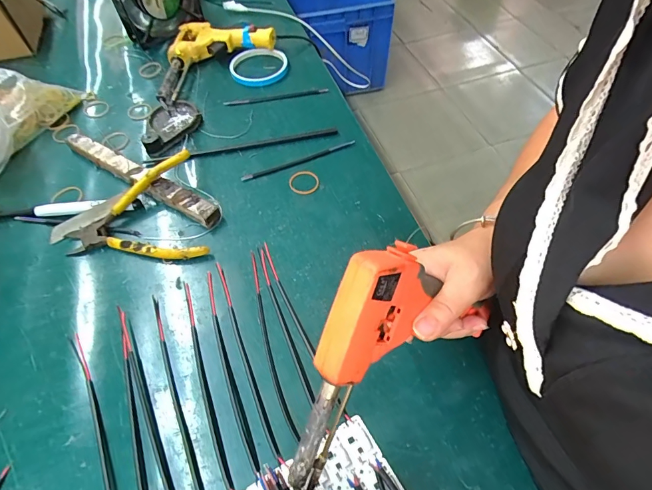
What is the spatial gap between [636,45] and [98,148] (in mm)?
494

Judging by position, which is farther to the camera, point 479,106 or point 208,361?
point 479,106

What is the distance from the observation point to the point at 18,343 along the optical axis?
1.157 feet

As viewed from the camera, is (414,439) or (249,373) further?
(249,373)

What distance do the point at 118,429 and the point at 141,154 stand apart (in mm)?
310

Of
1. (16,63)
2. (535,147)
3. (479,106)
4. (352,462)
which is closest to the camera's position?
(352,462)

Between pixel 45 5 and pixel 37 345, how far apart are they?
0.512 metres

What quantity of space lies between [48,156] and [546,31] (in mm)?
2255

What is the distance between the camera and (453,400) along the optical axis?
318 mm

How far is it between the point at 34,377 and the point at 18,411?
0.027 meters

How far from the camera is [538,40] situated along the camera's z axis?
6.214ft

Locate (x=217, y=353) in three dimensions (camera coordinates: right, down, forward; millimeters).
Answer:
(-95, 95, 341)

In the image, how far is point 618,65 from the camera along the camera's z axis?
7.15 inches

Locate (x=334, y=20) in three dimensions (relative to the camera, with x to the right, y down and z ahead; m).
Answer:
(0.030, -0.814, 1.422)

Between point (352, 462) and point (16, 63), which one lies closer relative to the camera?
point (352, 462)

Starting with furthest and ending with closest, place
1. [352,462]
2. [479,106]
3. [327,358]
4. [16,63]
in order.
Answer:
[479,106]
[16,63]
[352,462]
[327,358]

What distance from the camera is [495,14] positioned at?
2255 mm

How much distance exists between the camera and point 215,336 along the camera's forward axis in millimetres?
351

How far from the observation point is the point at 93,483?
0.292 meters

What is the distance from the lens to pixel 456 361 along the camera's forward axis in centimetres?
33.4

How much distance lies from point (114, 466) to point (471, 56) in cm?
218.0

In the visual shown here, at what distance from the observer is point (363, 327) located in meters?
0.237

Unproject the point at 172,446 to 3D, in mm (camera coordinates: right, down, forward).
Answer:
(-119, 156, 304)
